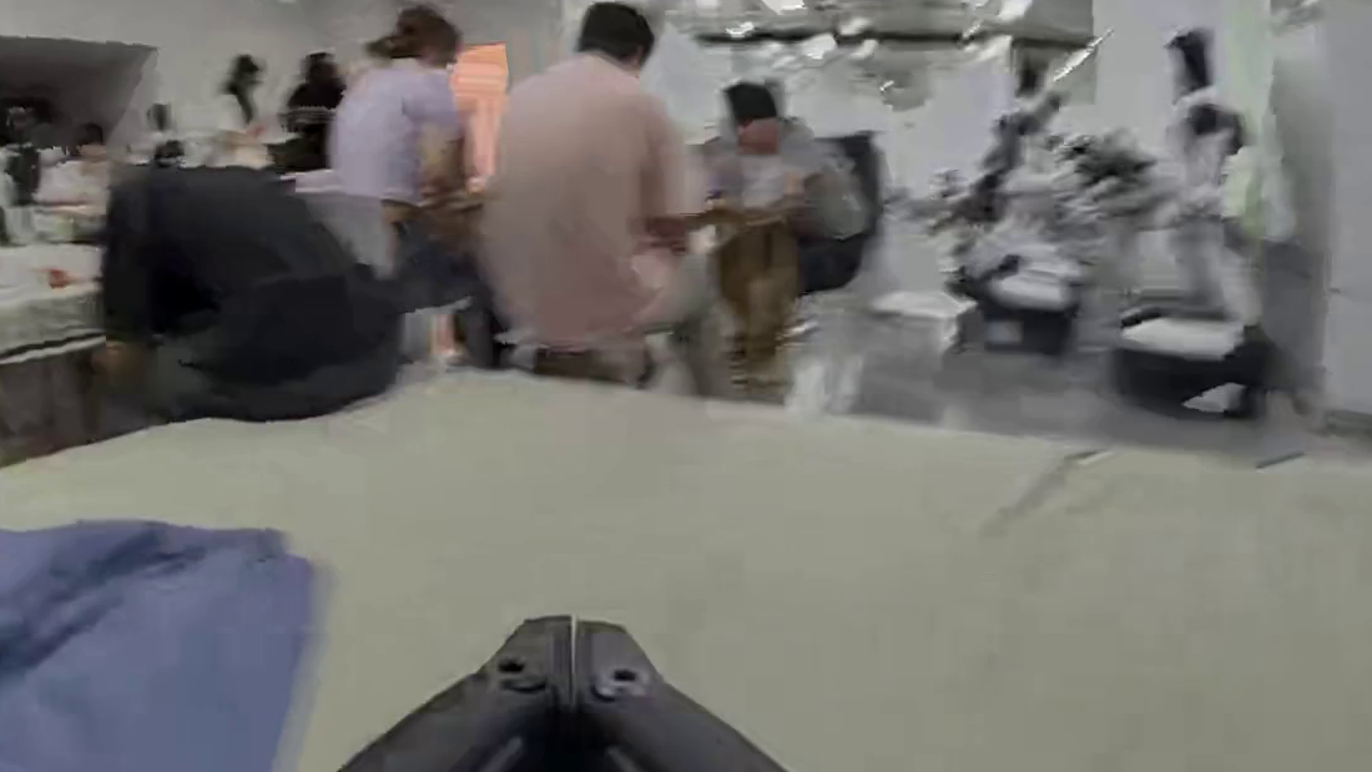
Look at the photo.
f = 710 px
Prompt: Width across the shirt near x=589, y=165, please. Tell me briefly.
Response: Roughly 0.39 m.

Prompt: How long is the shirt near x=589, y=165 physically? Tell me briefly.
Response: Roughly 0.62 m at its longest.

